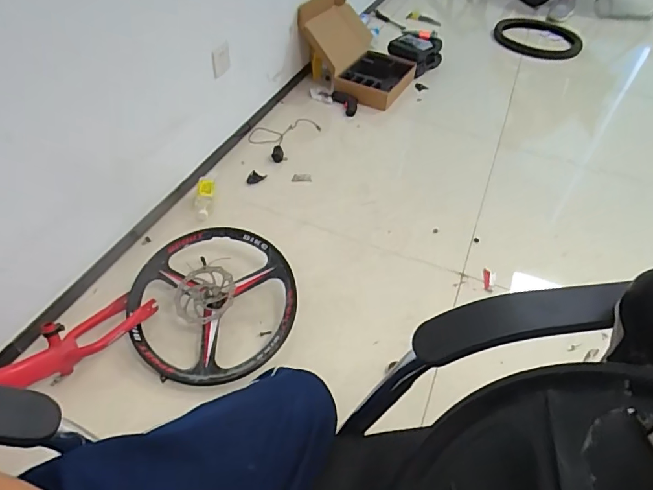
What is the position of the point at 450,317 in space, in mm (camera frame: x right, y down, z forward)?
(119, 69, 438)

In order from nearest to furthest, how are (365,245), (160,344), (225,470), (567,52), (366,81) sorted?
1. (225,470)
2. (160,344)
3. (365,245)
4. (366,81)
5. (567,52)

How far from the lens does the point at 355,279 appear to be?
1314mm

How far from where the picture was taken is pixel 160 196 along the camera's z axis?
1420 millimetres

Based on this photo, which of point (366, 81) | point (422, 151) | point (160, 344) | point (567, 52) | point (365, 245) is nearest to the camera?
point (160, 344)

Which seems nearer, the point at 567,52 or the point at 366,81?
the point at 366,81

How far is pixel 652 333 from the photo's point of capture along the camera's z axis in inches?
16.50

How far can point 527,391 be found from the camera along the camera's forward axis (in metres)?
0.388

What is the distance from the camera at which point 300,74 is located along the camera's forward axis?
2086 millimetres

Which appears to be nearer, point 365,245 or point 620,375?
point 620,375

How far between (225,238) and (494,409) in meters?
1.022

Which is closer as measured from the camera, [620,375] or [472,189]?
[620,375]

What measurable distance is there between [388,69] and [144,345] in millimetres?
1625

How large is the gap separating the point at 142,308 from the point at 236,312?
0.235 meters

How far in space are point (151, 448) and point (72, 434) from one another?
7.7 cm

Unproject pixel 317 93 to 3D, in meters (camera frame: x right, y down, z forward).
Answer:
(-0.039, -0.683, 2.067)

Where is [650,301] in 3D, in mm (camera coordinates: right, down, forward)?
(289, 50, 409)

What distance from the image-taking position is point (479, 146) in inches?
73.32

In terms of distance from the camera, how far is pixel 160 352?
113.2 cm

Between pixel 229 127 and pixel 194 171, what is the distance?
28.6 cm

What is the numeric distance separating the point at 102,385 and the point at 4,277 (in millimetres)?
331

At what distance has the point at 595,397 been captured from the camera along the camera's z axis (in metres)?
0.348

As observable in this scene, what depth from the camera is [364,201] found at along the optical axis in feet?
5.233
